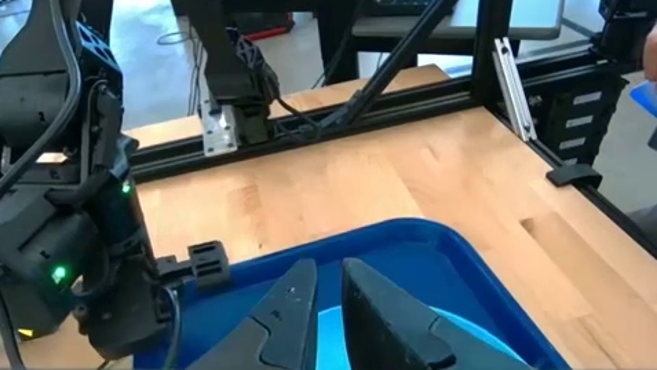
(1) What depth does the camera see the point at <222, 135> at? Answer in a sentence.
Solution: The point at <222, 135> sits about 68.9 cm away.
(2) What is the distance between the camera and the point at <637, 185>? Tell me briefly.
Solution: Depth: 173.2 cm.
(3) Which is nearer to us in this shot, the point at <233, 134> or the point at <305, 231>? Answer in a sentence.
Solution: That would be the point at <305, 231>.
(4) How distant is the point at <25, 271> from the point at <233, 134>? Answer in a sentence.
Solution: I get 46.5 cm.
